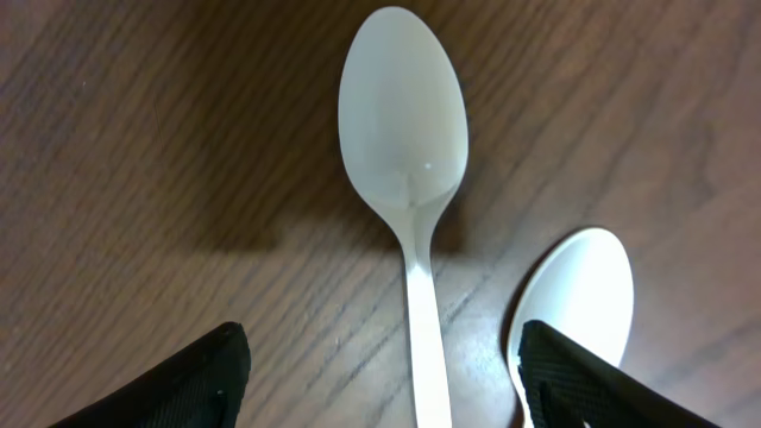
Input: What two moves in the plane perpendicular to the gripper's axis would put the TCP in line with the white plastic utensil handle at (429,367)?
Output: Move 0.7 in to the right and 1.3 in down.
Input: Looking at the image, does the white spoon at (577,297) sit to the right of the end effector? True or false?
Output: True
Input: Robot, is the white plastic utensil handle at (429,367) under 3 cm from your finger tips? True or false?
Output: False
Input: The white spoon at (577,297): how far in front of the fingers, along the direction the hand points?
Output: 1.1 in along the approach axis.
